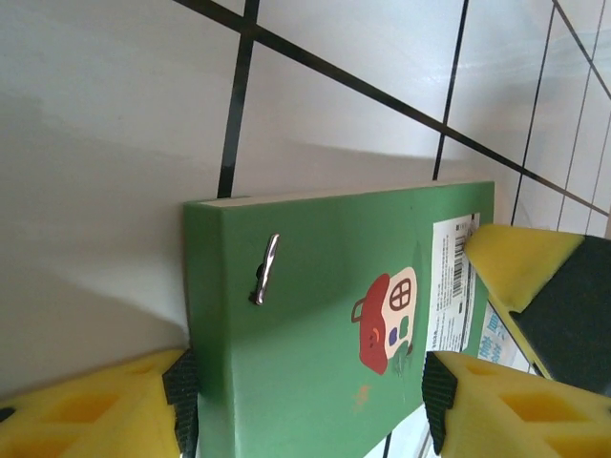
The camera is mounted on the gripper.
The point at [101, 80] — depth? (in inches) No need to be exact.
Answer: 3 inches
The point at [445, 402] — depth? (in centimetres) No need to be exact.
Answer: 8 centimetres
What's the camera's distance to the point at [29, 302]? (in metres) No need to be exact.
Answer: 0.07 metres
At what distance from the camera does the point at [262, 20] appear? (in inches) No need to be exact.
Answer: 4 inches
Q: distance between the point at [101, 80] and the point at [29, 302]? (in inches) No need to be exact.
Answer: 2 inches
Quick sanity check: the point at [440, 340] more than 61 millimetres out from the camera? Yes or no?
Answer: yes
